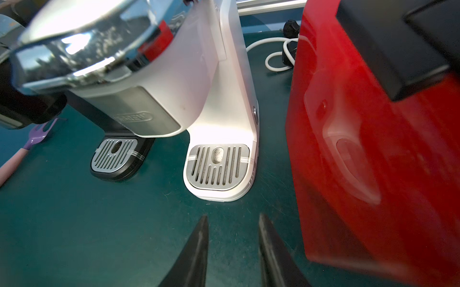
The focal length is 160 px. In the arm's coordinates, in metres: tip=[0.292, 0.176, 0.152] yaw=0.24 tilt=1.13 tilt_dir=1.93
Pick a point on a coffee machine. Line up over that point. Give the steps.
Coffee machine: pixel (231, 104)
Where the gripper would land: (257, 253)
Error right in the picture ≈ -0.008 m
Error up in the picture ≈ 0.151 m
Picture right, in the arm's axes = (cos(yaw), sin(yaw)) = (cos(0.24), sin(0.24)) = (0.971, 0.238)
Picture up, in the arm's axes = (-sin(yaw), cos(yaw)) = (-0.238, 0.971)
Move = error right · picture right + error up · picture up = -0.008 · (0.971, 0.238) + 0.151 · (-0.238, 0.971) = (-0.044, 0.145) m
Target = tip + move = (0.292, 0.176) + (-0.044, 0.145) = (0.248, 0.321) m
Distance to move = √((-0.044)² + 0.145²) = 0.152 m
Lined up before moving (within 0.02 m)? 0.152 ≥ 0.02, so no
